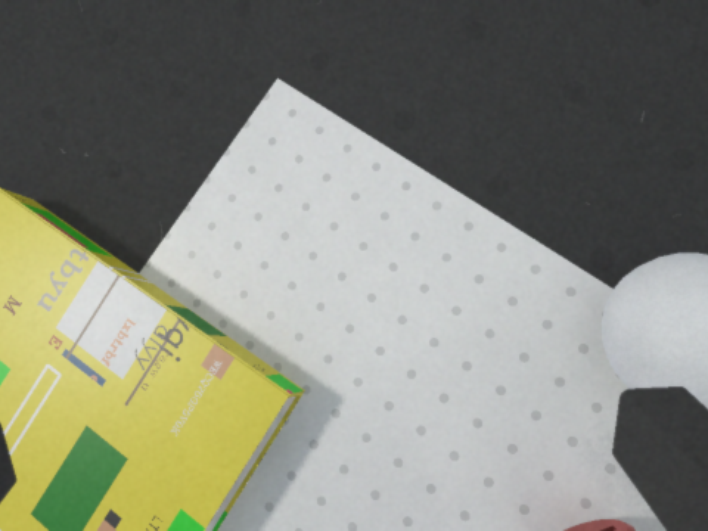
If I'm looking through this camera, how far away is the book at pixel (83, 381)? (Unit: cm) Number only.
25.2
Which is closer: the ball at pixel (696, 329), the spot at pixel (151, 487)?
ball at pixel (696, 329)
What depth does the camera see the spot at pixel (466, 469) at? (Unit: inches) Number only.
9.5
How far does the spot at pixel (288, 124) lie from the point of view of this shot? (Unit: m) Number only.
0.278
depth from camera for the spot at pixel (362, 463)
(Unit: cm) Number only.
24.9
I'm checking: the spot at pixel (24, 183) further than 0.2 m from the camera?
Yes.
